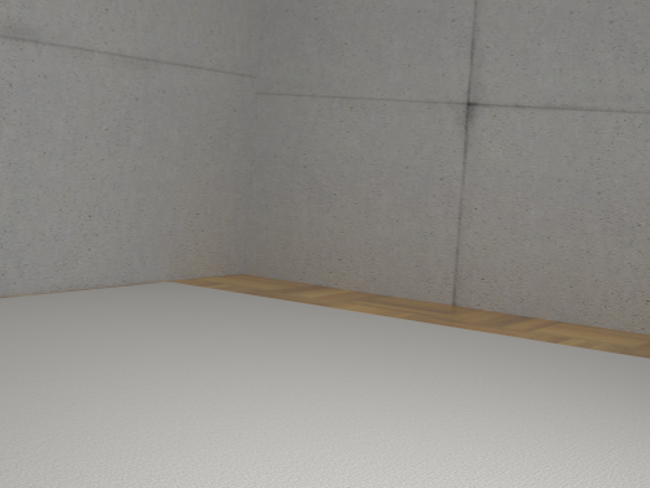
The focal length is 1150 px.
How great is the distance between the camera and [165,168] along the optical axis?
20.5 feet

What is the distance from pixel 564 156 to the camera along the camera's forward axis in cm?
589

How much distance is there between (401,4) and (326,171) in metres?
1.05

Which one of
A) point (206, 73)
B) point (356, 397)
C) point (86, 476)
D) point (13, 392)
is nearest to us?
point (86, 476)

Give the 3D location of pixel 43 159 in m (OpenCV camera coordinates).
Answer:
(-1.33, -0.40, 5.45)

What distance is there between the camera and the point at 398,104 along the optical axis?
251 inches

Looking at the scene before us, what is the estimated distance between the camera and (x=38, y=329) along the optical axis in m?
4.58

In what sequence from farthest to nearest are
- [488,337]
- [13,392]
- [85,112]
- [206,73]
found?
[206,73]
[85,112]
[488,337]
[13,392]

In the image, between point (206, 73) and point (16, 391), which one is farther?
point (206, 73)

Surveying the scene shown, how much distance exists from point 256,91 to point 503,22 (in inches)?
63.8

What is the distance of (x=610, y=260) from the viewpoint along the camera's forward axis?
5794 mm

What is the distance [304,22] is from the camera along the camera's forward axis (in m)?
6.68

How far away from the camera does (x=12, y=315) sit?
487 cm

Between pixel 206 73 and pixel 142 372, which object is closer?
pixel 142 372

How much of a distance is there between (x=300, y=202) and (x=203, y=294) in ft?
3.47

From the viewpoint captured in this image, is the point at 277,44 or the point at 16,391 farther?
the point at 277,44

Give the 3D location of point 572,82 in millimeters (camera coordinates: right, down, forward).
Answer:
(1276, -829, 5852)

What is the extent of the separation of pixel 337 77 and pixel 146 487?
4.19 meters

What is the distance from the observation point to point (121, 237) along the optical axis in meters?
6.00

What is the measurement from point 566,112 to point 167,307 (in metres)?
2.25

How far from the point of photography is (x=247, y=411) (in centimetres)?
348

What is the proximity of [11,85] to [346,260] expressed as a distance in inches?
87.7

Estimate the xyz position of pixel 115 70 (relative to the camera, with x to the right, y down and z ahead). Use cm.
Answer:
(-107, -88, 580)
